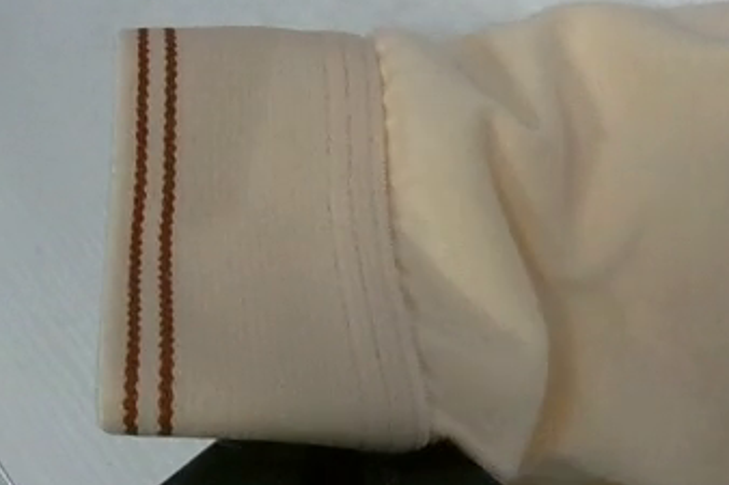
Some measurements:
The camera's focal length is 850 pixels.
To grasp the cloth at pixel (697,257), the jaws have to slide right.
